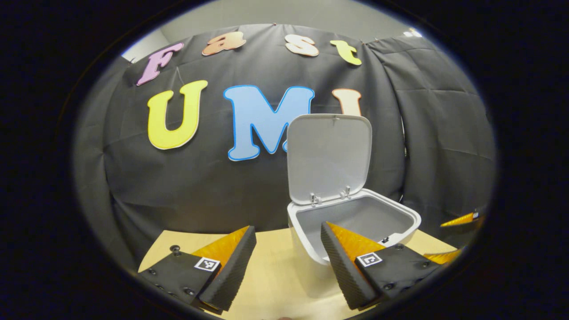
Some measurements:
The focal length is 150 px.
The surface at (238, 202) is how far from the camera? approx. 56.8 centimeters
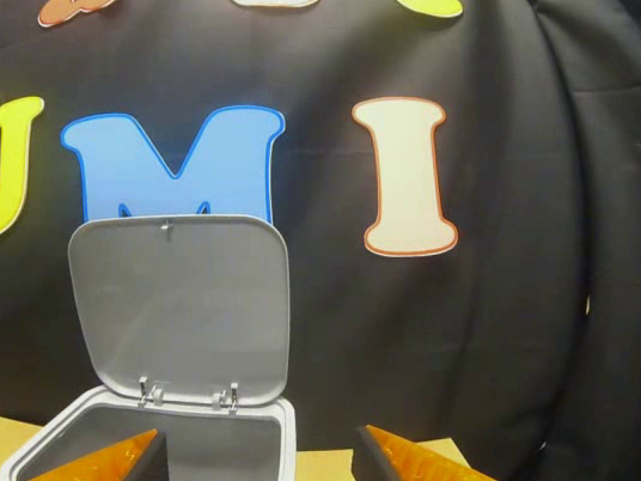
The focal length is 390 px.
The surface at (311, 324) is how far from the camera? approx. 69.9 centimeters
